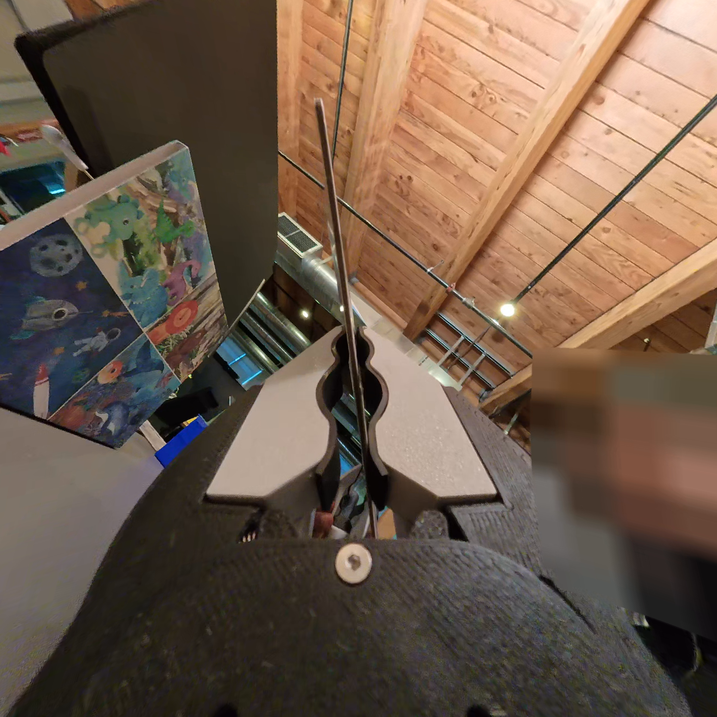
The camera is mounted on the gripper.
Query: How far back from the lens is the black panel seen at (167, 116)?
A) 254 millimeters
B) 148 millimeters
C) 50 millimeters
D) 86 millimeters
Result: A)
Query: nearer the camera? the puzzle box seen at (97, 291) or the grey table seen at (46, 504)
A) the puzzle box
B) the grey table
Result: B)
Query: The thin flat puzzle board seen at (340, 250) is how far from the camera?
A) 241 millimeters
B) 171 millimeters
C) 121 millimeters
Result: C)
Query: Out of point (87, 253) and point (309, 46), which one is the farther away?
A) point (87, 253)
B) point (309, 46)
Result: B)
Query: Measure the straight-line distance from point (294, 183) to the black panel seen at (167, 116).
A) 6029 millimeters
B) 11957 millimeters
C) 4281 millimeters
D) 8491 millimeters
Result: C)
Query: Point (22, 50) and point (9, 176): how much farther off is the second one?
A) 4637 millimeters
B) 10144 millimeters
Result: A)
